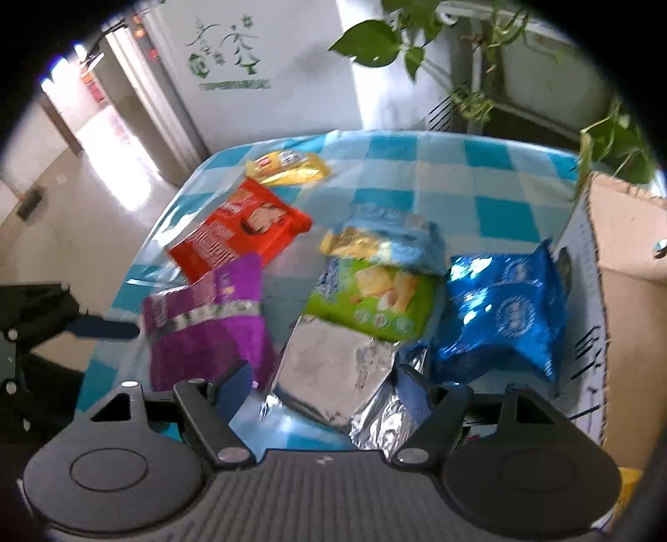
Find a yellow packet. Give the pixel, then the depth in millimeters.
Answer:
(288, 166), 305 millimeters

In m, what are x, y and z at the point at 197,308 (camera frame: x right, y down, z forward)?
(-0.081, 0.014, 0.187)

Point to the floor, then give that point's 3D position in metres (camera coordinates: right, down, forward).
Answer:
(84, 200), at (-1.398, -0.497, 1.362)

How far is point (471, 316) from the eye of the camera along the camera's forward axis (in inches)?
5.69

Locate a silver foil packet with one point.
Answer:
(333, 367)

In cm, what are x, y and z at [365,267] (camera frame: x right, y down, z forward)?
(2.8, -1.2, 20.7)

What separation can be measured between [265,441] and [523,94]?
0.61 meters

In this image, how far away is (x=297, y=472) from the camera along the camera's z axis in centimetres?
5.0

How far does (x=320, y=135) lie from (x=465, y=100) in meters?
0.19

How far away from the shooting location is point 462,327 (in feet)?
0.48

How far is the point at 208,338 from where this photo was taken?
182 millimetres

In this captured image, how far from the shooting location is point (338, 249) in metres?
0.20

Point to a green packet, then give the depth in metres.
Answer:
[375,296], 0.194 metres

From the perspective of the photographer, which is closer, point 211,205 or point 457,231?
point 457,231

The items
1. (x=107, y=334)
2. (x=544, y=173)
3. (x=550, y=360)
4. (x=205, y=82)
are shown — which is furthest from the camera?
(x=205, y=82)

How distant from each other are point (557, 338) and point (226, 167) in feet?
1.26

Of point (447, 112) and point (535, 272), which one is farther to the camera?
point (447, 112)

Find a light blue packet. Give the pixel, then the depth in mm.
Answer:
(387, 237), 196 mm

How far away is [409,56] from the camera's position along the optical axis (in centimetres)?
31.6

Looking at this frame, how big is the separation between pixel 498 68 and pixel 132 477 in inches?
25.44

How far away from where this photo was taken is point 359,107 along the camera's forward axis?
0.32m

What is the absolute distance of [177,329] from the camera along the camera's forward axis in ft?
0.61
